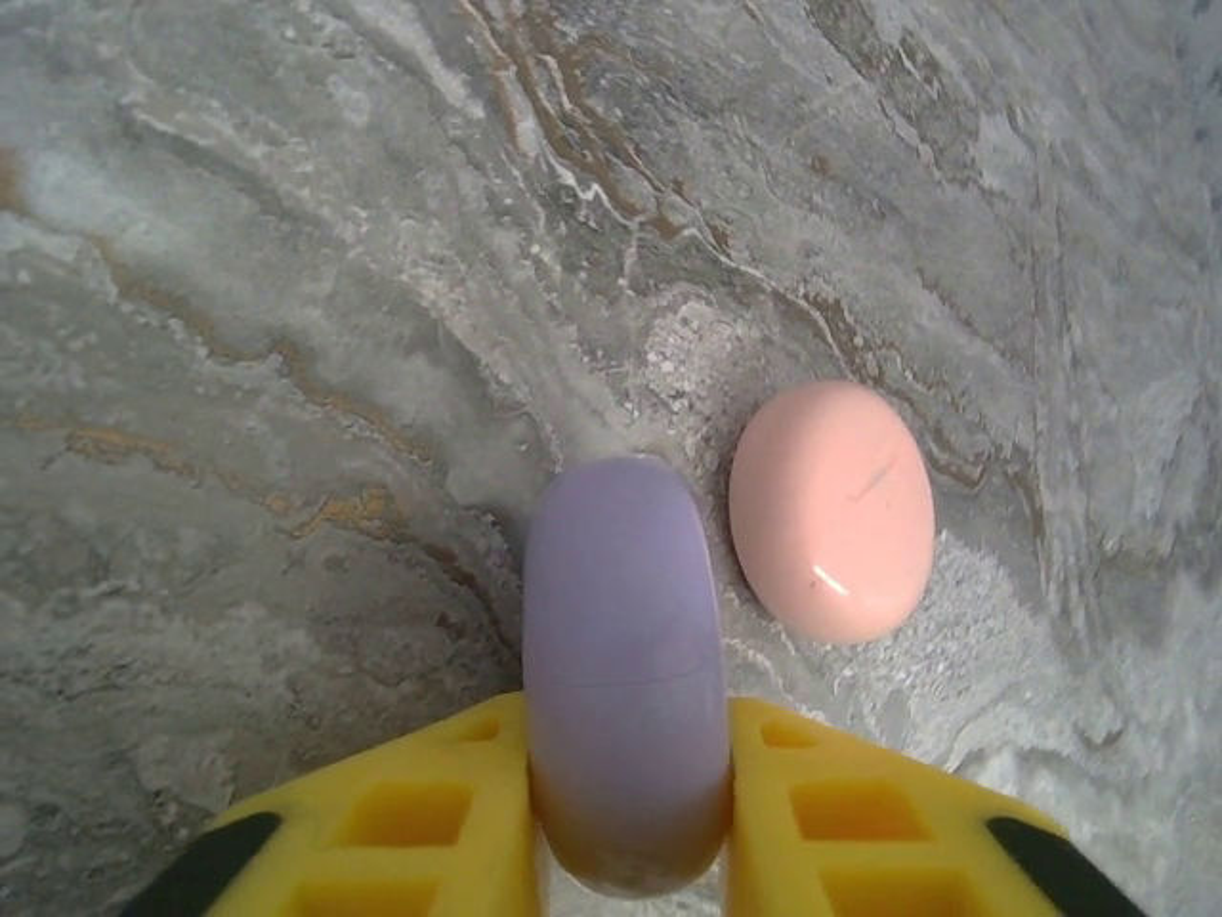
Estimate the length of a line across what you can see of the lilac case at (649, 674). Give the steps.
Physical span: about 1.9 cm
Opposite edges: (523, 685), (723, 668)
Span in pixels = sqrt((723 - 523)^2 + (685 - 668)^2) = 201 px
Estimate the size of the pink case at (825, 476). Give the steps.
Physical span: about 4.7 cm
Opposite edges: (810, 385), (853, 643)
Span in pixels = sqrt((853 - 810)^2 + (643 - 385)^2) = 262 px
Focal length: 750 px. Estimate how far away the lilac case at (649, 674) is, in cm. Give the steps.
Distance from the camera = focal length * physical span / span in pixels = 750 * 1.9 / 201 = 7.1 cm
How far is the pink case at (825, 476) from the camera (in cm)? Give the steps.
Distance from the camera = focal length * physical span / span in pixels = 750 * 4.7 / 262 = 13.5 cm
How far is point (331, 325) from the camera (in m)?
0.096
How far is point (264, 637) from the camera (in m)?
0.086
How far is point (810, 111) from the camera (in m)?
0.182
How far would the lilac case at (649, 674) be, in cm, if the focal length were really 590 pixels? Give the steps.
Distance from the camera = focal length * physical span / span in pixels = 590 * 1.9 / 201 = 5.6 cm
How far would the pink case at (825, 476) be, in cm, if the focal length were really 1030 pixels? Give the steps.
Distance from the camera = focal length * physical span / span in pixels = 1030 * 4.7 / 262 = 18.5 cm
